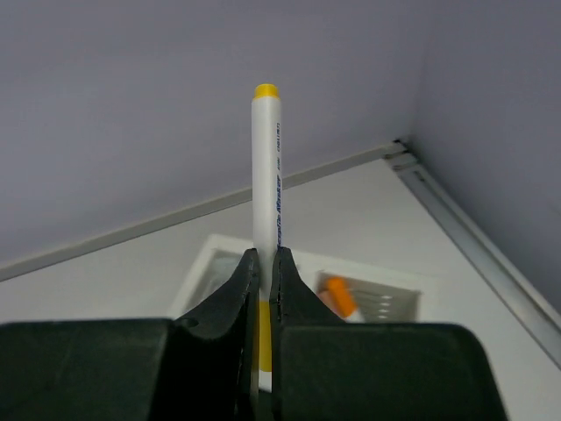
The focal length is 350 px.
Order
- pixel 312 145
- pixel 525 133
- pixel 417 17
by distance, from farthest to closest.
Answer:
pixel 312 145 > pixel 417 17 > pixel 525 133

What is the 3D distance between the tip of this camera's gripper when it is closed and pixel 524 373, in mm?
309

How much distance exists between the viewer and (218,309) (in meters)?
0.08

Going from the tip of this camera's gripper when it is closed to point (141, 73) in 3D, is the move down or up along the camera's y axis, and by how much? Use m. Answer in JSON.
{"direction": "up", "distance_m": 0.174}

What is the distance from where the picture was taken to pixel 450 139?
47.0 centimetres

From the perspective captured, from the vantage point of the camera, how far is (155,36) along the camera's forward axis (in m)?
0.36

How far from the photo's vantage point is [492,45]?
35.8 cm

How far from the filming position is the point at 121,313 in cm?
40.5

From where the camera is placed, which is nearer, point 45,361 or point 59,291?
point 45,361

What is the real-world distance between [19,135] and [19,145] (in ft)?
0.04

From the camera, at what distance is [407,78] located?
49.2 centimetres

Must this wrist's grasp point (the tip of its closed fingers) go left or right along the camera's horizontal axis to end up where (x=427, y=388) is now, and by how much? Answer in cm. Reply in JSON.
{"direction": "right", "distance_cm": 1.8}

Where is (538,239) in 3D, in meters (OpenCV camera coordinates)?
(0.280, 0.029, 0.374)

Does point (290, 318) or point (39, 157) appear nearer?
point (290, 318)

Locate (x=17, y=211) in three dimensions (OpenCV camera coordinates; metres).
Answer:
(-0.343, -0.002, 0.444)

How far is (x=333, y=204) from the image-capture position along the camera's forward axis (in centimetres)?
47.7

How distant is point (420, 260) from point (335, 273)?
19.0 centimetres

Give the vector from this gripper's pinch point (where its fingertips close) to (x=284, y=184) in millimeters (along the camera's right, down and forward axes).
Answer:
(8, -62, 368)

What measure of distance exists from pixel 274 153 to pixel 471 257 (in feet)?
1.17

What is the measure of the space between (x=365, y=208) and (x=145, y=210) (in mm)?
314

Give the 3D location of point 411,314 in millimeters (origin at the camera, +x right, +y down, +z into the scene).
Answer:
(91, 71, 242)

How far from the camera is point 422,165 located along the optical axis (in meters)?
0.52

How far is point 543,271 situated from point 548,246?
0.105 feet

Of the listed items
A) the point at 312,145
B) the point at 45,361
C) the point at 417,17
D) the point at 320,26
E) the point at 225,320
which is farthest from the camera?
the point at 312,145

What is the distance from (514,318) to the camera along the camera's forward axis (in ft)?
1.14

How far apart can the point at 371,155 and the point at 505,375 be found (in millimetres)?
335

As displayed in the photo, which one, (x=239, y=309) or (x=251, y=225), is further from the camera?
(x=251, y=225)
